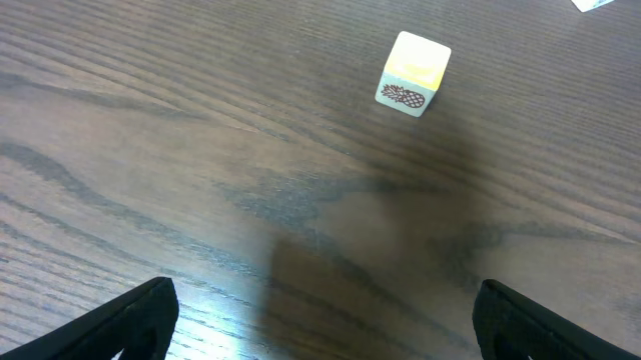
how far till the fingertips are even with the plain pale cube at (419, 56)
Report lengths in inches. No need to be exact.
4 in
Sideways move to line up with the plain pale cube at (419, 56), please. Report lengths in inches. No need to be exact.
right 2 in
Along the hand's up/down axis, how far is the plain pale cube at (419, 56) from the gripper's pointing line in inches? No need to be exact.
up 2 in
